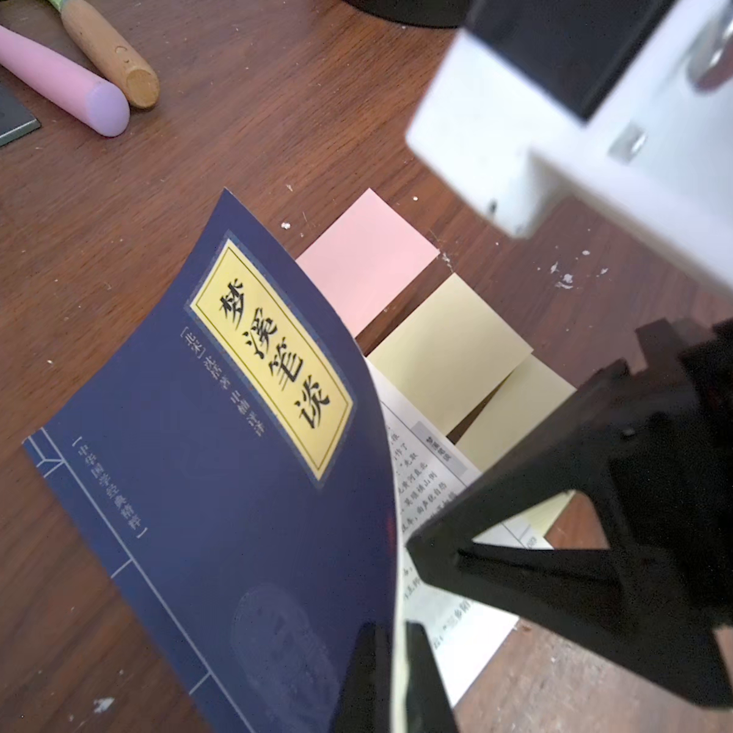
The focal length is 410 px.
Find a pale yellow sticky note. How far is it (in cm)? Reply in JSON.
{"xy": [454, 349], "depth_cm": 20.9}
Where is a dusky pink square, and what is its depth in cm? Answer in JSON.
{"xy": [368, 255], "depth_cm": 22.5}
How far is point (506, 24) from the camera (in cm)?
7.4
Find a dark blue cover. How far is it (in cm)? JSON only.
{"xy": [218, 551], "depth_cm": 15.8}
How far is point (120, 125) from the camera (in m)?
0.23
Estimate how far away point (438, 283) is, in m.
0.22
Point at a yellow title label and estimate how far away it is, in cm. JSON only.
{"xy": [250, 322], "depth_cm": 16.6}
